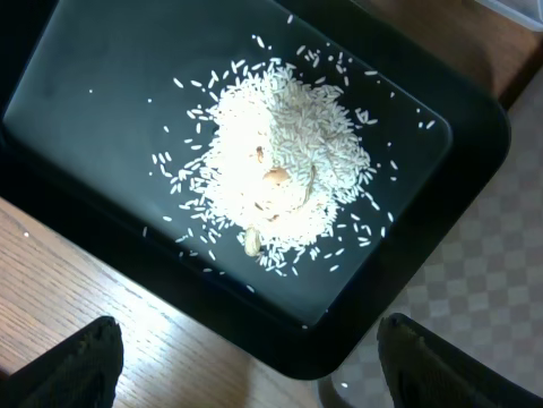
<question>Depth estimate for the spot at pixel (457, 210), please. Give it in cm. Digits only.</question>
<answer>20.1</answer>
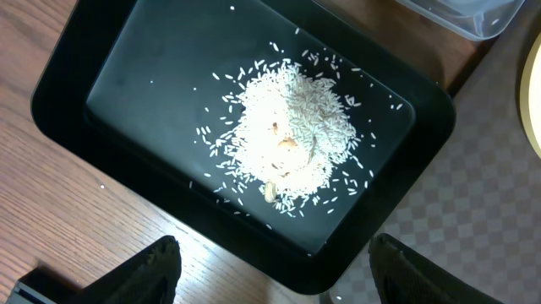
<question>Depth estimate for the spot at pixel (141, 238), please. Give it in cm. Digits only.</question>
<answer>26.1</answer>
